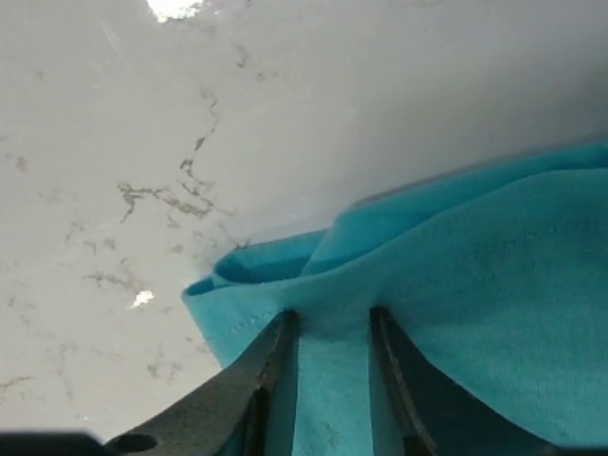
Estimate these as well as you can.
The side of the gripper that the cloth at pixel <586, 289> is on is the right.
